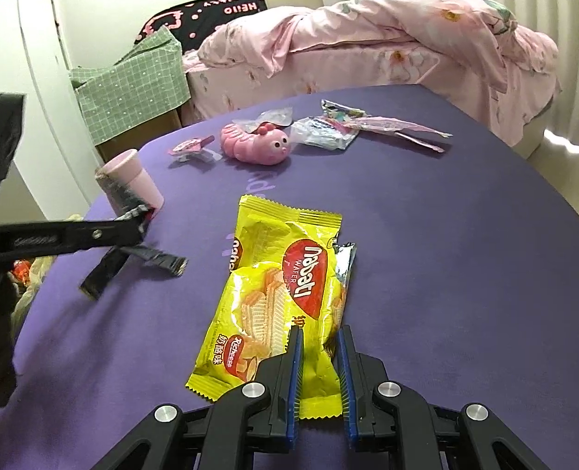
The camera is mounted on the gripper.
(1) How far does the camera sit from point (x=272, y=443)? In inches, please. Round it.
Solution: 2 inches
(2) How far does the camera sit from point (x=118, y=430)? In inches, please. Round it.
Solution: 4 inches
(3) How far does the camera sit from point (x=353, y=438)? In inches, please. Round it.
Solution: 2 inches
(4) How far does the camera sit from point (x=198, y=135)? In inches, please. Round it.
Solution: 17 inches
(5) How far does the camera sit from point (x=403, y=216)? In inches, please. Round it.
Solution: 7 inches
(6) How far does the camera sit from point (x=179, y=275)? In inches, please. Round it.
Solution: 7 inches
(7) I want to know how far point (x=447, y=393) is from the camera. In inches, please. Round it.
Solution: 4 inches
